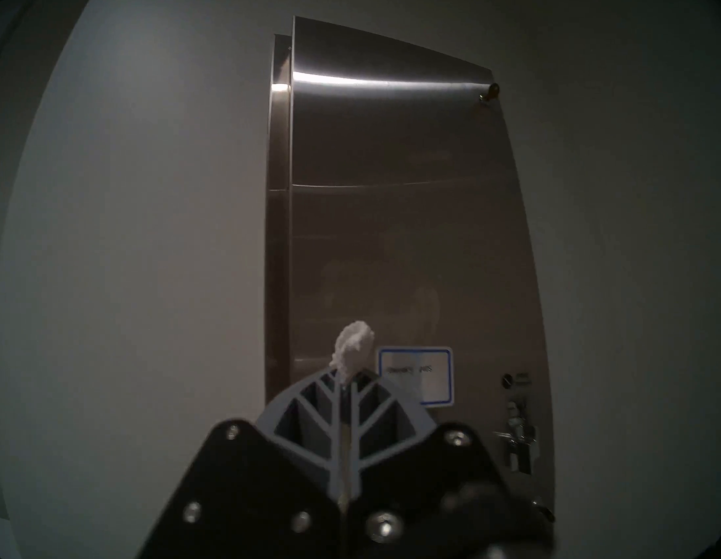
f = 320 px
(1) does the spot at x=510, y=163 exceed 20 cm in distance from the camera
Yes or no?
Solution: Yes.
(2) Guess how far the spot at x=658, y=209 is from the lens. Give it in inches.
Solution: 20.9 in.
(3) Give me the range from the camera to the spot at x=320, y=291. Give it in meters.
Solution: 0.297 m.
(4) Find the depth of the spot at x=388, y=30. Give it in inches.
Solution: 20.2 in.
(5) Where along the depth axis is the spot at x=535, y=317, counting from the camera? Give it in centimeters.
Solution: 38.2 cm.
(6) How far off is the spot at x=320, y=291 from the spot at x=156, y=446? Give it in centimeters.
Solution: 23.1 cm.
